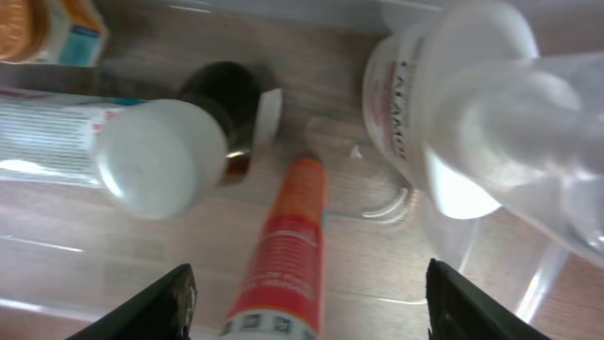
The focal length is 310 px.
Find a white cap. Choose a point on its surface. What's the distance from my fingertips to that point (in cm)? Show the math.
Where the fingertips would meet: pixel (298, 281), depth ≈ 9.5 cm
White cap: pixel (160, 147), depth ≈ 7.4 cm
Forward = object depth − fingertip depth = 7.4 − 9.5 = -2.1 cm
Right of the fingertips ≈ -3.4 cm
Down from the fingertips ≈ -4.0 cm
Total distance = √(forward² + right² + down²) = √((-2.1)² + (-3.4)² + (-4.0)²) = 5.7 cm
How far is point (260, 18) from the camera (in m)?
0.171
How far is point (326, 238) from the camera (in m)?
0.211
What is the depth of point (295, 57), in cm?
17.6
